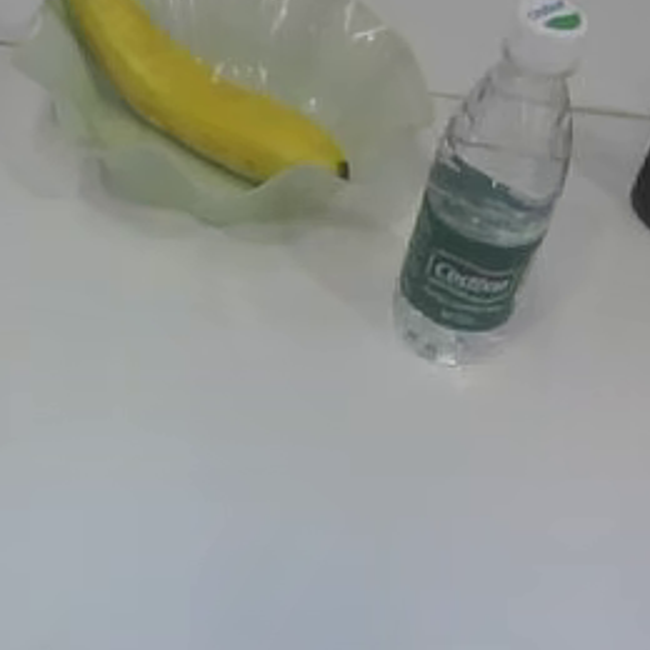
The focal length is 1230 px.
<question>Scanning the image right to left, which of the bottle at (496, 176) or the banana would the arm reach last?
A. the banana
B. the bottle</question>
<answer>A. the banana</answer>
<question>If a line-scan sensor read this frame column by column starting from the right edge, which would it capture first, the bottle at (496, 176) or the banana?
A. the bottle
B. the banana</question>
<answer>A. the bottle</answer>
